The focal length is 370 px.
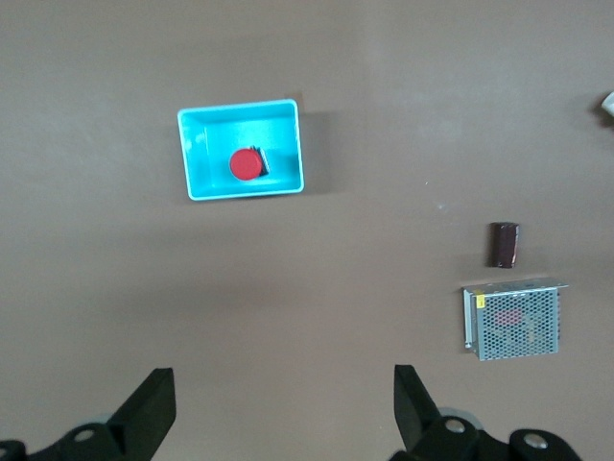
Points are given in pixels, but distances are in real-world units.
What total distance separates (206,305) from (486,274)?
416 mm

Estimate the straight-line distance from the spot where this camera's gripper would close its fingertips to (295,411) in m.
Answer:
0.477

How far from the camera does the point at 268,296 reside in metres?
0.554

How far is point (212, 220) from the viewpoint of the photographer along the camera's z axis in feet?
1.760

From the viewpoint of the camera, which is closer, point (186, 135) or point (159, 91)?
point (186, 135)

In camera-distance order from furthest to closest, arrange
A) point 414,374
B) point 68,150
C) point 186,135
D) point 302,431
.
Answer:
point 302,431, point 68,150, point 186,135, point 414,374

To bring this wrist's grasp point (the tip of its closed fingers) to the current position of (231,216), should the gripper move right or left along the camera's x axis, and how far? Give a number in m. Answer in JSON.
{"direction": "left", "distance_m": 0.102}

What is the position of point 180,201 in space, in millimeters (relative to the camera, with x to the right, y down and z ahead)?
(-185, -48, 533)

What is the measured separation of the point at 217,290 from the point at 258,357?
0.404 ft

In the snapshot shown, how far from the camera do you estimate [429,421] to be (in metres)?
0.113

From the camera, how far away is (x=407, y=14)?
18.80 inches

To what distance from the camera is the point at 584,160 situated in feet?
1.648

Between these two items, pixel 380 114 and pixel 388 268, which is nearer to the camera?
pixel 380 114

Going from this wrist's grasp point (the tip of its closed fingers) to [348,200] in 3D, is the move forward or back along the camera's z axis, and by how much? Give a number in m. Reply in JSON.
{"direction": "forward", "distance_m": 0.360}

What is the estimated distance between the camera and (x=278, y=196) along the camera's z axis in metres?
0.527

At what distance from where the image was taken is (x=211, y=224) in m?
0.537

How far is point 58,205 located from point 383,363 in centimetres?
53.9

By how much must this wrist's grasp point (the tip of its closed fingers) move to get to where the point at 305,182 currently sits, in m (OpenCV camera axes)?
(0.004, -0.135, 0.358)

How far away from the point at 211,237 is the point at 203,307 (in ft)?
0.359

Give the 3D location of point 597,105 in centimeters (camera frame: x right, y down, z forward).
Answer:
(38.1, -17.1, 48.9)

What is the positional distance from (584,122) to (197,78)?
52.5 centimetres

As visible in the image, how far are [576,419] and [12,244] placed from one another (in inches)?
35.51

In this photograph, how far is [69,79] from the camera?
19.99 inches

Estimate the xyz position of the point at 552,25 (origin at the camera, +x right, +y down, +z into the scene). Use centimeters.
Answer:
(31.1, -26.8, 47.3)

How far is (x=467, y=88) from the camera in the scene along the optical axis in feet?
1.611

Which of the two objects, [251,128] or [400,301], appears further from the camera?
[400,301]

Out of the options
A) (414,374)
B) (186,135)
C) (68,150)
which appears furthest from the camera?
(68,150)
